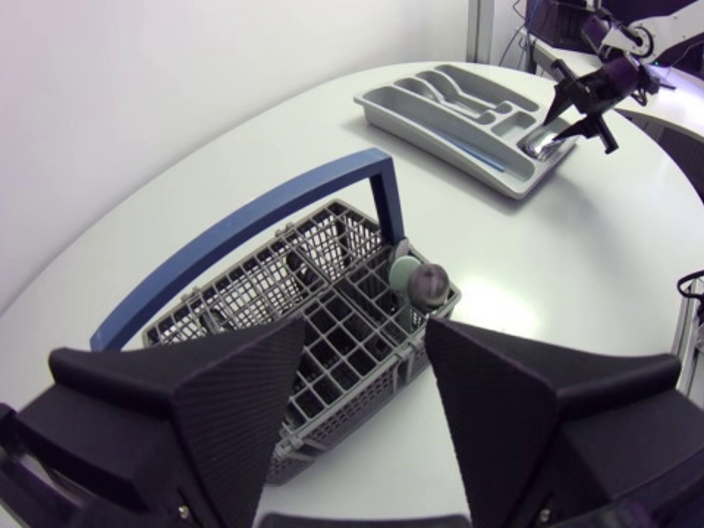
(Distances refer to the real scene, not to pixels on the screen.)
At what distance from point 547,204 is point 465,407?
0.46 metres

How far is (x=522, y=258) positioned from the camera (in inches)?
14.86

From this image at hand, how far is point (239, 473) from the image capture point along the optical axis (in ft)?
0.19

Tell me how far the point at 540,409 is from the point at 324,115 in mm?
693

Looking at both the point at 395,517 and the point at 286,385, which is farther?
the point at 395,517

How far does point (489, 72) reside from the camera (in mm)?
731

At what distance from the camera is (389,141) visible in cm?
55.7

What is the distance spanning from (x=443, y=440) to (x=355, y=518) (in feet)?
0.36

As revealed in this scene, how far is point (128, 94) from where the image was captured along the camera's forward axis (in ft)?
1.53

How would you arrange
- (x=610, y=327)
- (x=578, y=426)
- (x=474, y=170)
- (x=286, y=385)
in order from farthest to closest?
(x=474, y=170)
(x=610, y=327)
(x=286, y=385)
(x=578, y=426)

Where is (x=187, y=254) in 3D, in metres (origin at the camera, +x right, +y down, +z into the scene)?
(-0.080, -0.004, 0.148)

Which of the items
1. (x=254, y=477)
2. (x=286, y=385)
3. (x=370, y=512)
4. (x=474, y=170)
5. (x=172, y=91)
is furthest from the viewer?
(x=172, y=91)

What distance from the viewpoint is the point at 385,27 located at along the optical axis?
783mm

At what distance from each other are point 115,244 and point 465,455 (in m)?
0.62

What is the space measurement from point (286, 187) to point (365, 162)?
4.9cm

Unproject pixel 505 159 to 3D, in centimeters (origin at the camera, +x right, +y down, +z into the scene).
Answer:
(24.5, -16.5, 47.2)

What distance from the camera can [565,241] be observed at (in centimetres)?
38.4

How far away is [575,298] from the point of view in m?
0.33

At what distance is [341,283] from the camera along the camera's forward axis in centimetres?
24.8

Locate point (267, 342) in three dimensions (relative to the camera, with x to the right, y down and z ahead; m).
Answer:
(-0.021, 0.020, 0.079)

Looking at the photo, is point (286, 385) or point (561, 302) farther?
point (561, 302)

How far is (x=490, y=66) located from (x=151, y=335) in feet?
3.21

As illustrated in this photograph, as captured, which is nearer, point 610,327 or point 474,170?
point 610,327
